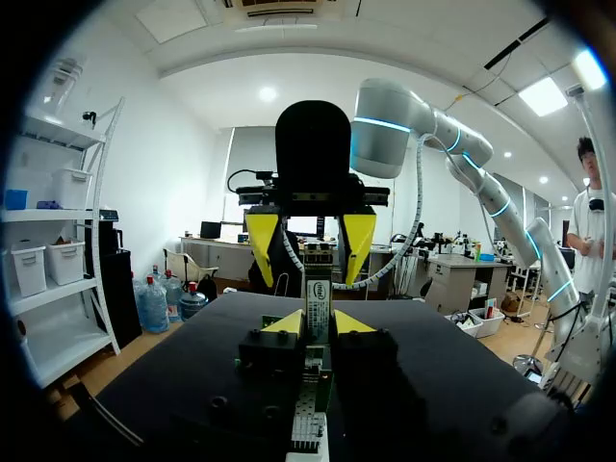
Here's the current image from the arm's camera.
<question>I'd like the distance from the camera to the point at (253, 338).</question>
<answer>~7.6 cm</answer>
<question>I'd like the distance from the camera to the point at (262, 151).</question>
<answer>~299.1 cm</answer>
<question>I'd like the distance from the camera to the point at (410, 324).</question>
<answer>~45.8 cm</answer>
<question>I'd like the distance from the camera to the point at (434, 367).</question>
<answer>~26.9 cm</answer>
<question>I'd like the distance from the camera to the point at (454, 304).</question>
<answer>~158.7 cm</answer>
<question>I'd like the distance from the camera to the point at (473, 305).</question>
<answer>~165.9 cm</answer>
